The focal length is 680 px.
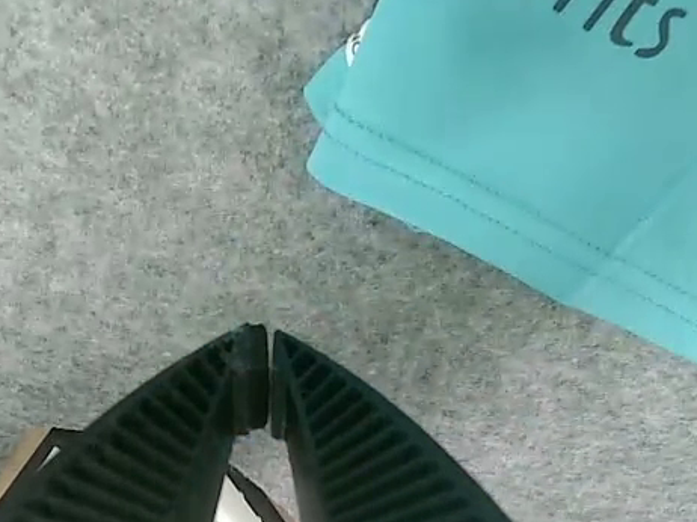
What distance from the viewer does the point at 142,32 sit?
0.174 meters

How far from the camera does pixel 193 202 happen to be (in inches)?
7.89

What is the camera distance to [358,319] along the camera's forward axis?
0.729 feet

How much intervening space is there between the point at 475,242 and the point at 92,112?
11.1 cm

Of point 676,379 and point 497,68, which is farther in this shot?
point 676,379

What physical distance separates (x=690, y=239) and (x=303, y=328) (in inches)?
4.53

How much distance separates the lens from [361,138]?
0.513 feet

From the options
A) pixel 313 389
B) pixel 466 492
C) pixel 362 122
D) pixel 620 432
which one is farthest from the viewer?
pixel 620 432

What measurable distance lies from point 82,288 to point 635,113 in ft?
0.555

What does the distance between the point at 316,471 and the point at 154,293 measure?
13.5 cm

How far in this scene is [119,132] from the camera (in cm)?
18.9

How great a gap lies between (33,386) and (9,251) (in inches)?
2.26

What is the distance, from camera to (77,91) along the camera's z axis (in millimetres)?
182

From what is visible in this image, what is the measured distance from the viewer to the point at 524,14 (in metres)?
0.150

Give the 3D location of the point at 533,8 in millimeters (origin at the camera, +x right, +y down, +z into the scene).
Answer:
(41, -56, 150)

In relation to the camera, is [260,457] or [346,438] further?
[260,457]

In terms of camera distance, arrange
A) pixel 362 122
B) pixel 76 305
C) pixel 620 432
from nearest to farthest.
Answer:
pixel 362 122 < pixel 76 305 < pixel 620 432

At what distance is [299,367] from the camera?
12.4 centimetres

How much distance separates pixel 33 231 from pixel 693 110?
185 millimetres

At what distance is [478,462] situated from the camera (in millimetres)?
257

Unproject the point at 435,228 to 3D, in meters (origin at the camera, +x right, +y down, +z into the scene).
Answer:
(0.022, -0.008, 0.173)

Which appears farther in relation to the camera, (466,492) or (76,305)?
(76,305)

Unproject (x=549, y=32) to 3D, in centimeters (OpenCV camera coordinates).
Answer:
(4.5, -5.1, 15.2)
